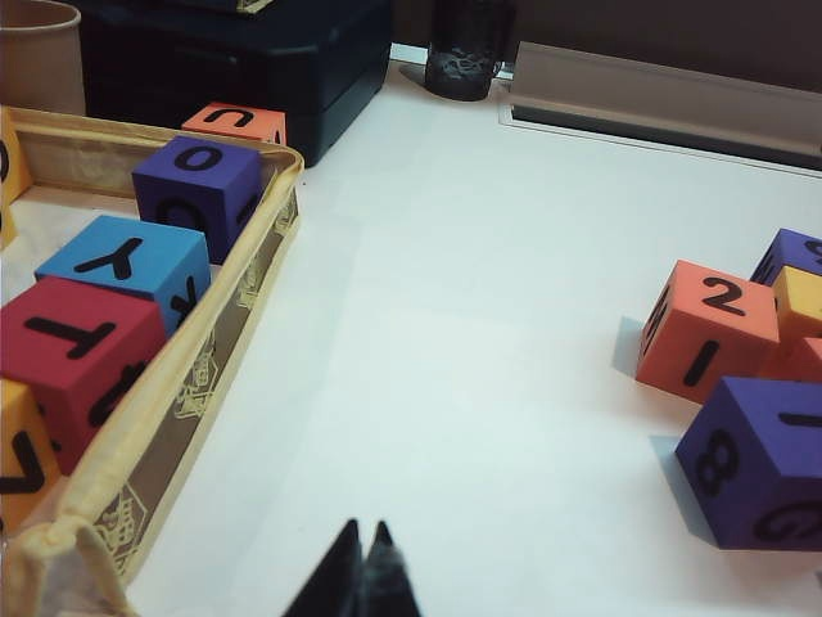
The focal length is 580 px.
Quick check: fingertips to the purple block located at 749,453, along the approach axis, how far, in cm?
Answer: 10.6
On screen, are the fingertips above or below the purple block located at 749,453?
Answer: Below.
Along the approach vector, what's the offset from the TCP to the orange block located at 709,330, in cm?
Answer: 17.7
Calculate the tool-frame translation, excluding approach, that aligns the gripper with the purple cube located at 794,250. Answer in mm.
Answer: 228 right / 58 down
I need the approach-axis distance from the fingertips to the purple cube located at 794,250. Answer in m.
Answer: 0.260
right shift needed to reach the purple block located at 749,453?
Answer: Yes.
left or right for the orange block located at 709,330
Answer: right
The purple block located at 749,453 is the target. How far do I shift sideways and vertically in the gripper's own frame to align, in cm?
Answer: 13.3 right / 7.7 down
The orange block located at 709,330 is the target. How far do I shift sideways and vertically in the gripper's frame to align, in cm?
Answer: 14.5 right / 6.5 down
